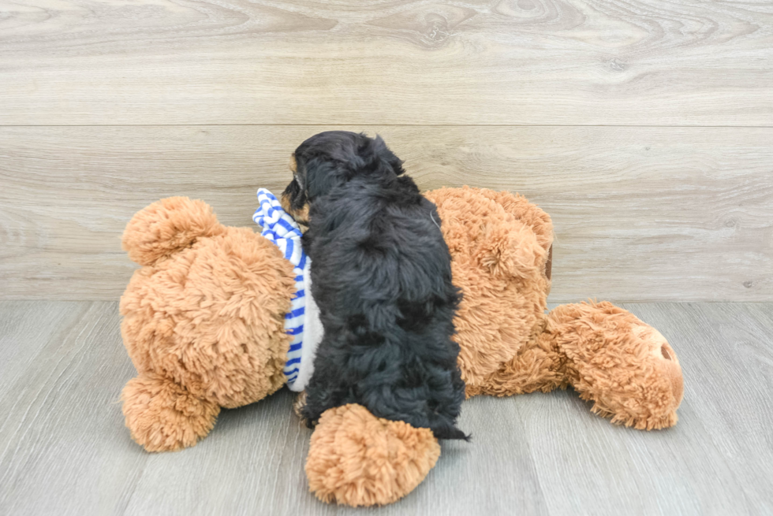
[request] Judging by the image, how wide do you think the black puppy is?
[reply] 107 mm
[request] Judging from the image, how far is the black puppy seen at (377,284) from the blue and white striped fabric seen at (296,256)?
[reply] 99 mm
